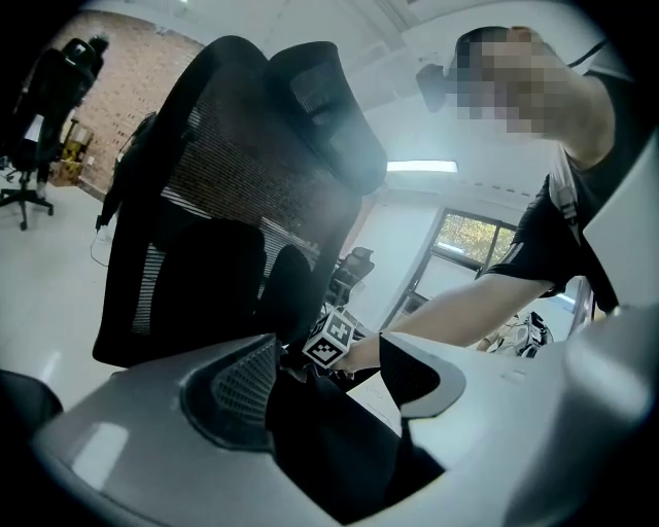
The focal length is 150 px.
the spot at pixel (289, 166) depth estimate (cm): 25
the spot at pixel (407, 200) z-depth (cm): 271
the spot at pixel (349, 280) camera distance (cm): 186
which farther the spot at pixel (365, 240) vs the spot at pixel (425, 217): spot at pixel (365, 240)
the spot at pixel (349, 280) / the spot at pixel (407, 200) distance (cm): 208
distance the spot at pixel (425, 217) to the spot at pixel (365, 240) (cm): 122
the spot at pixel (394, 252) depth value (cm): 256
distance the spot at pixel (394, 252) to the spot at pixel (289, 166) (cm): 259
